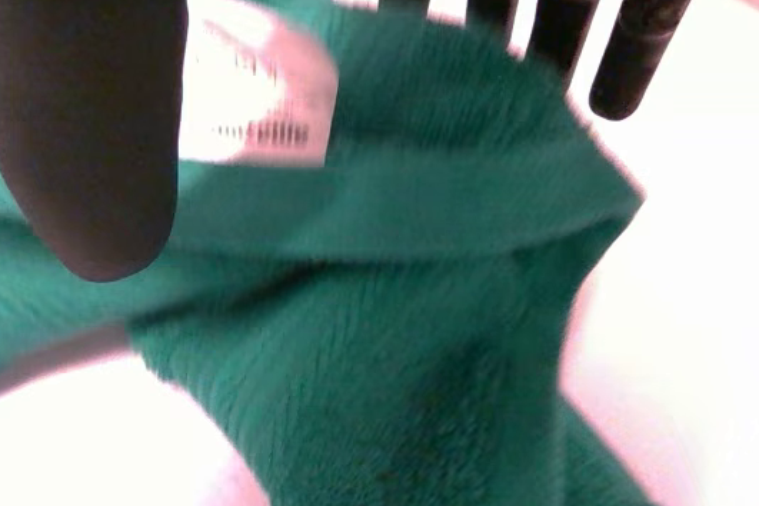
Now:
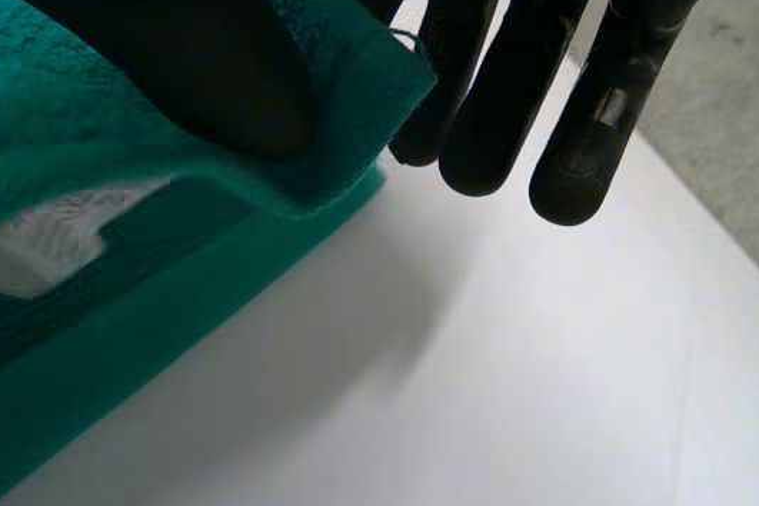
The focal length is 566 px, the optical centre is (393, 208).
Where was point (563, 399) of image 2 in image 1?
out of view
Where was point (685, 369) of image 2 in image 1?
out of view
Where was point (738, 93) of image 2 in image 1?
out of view
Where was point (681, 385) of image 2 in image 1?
out of view
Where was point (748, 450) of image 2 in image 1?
out of view
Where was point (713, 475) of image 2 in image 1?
out of view
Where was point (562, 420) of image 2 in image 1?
out of view
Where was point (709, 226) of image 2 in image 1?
out of view
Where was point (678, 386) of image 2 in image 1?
out of view
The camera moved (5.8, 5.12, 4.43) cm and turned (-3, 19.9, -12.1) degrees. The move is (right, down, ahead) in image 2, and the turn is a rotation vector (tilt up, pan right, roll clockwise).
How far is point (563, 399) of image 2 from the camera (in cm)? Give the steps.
Match in image 1: out of view, so can't triangulate
Depth: about 22.3 cm
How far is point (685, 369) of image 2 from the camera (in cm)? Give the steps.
Match in image 1: out of view, so can't triangulate
Depth: about 30.6 cm
